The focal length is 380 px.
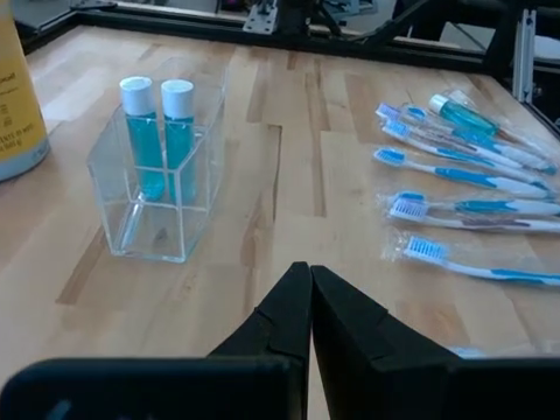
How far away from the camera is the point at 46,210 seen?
29.1cm

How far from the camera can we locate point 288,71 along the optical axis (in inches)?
22.51

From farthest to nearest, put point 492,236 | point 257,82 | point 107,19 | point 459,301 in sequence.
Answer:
point 107,19, point 257,82, point 492,236, point 459,301

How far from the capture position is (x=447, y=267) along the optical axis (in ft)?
0.948

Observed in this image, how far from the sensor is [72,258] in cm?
25.8

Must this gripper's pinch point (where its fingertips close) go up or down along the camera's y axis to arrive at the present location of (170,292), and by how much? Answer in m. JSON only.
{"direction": "down", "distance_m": 0.034}

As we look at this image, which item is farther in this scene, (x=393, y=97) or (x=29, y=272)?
(x=393, y=97)

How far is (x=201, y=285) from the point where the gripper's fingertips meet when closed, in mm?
160

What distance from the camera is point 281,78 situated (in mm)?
548

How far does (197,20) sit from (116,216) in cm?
51.3

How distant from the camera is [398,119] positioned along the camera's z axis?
47.0 cm

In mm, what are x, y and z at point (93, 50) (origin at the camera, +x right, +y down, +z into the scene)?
(-275, -235, 554)

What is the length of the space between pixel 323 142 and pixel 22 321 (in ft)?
1.038

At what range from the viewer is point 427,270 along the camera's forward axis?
0.943 feet

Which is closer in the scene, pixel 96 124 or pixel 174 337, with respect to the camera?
pixel 174 337

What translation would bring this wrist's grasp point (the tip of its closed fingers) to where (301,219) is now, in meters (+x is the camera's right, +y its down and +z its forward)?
(0.009, -0.012, 0.207)

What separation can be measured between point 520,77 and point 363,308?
2.236ft

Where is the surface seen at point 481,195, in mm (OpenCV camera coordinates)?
(197, -14, 371)

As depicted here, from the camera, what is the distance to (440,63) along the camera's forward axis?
0.668m

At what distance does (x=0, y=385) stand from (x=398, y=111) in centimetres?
46.4

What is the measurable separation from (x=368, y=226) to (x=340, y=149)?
0.403 ft

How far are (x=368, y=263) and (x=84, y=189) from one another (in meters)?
0.239

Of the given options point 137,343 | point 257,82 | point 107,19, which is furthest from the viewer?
point 107,19

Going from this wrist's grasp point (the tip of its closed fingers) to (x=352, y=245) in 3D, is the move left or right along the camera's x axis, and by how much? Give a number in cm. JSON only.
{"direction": "right", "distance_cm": 4.9}

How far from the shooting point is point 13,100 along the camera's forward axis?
0.947 feet

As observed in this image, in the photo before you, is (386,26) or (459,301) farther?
(386,26)

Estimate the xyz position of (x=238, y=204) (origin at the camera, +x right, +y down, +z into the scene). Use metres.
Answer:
(-0.035, -0.004, 0.322)
